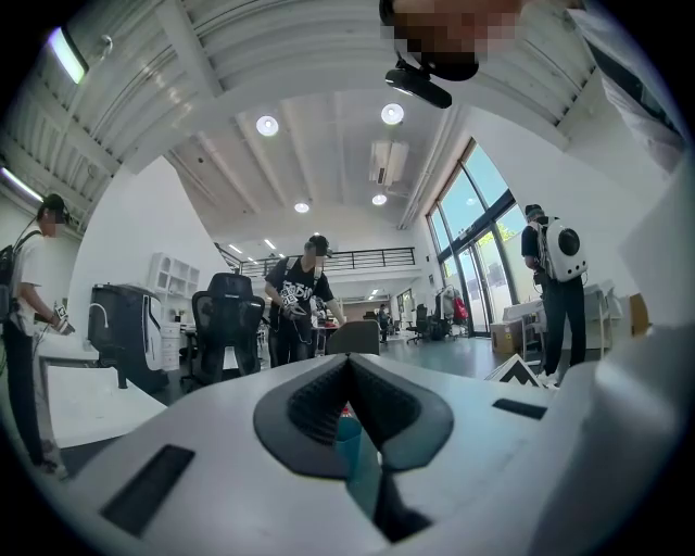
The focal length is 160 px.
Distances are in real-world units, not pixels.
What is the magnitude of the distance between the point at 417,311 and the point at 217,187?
30.273 ft

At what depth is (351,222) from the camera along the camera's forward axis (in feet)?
23.278

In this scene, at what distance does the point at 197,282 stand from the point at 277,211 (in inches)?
217.42

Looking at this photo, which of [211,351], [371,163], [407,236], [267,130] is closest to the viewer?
[211,351]

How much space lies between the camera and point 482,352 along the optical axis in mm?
2209

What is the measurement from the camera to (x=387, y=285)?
23.839ft

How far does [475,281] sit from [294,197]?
25.121 feet

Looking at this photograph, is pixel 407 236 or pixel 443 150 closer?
pixel 443 150

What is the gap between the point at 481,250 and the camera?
342.3 centimetres

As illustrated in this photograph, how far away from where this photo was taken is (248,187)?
5.957m

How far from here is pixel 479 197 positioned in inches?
119.23

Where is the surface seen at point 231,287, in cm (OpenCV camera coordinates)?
(-82.2, 8.8, 105.4)

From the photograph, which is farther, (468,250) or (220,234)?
(220,234)

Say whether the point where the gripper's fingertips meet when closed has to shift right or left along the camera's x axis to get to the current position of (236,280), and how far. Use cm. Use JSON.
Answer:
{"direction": "left", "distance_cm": 82.2}

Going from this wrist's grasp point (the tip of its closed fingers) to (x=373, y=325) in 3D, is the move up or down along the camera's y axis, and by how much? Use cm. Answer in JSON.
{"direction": "down", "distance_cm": 33.2}

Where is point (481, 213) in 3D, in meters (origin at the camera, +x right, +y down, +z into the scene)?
(3.282, -1.487, 3.117)

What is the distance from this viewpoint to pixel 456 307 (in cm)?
391.5

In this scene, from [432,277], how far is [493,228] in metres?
2.831

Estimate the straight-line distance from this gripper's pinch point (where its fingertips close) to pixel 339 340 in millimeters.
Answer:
1072

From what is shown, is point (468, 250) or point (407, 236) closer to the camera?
point (468, 250)

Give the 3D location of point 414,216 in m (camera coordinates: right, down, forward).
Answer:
(2.878, -2.433, 6.272)

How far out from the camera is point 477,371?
154.8cm

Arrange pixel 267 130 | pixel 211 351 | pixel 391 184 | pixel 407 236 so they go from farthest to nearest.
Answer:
pixel 407 236 → pixel 391 184 → pixel 267 130 → pixel 211 351

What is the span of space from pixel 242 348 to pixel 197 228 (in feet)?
12.158

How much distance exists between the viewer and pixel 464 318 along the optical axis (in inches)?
146.55

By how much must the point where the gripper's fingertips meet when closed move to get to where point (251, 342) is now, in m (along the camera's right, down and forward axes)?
(-0.721, 0.463, 0.990)

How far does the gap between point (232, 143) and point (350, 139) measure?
13.097ft
